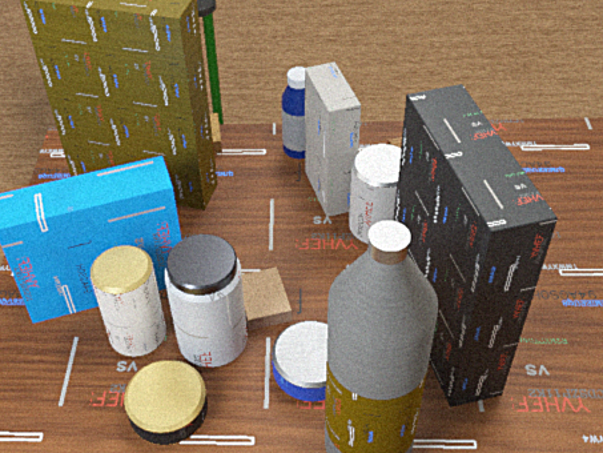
Input: Would you say the box at column 330, row 136 or the can at column 129, row 300 is farther from the camera?
Output: the box
Input: How far away from the viewer does the surface at column 356, row 169 sit? Answer in centimetres.
Output: 94.2 centimetres
Input: How far away from the viewer does the surface at column 457, row 308 sit? Answer in centimetres.
Output: 76.7 centimetres
Input: For this image, determine the depth of the jar at column 206, row 300. Answer in centimetres.
Output: 79.3 centimetres
Input: How far into the scene is the surface at column 180, row 171, counting from the camera? Answer in centimetres.
Output: 100.5 centimetres
Input: What distance is the surface at column 426, row 295 from the camera at? Answer in centimetres.
Output: 63.3 centimetres
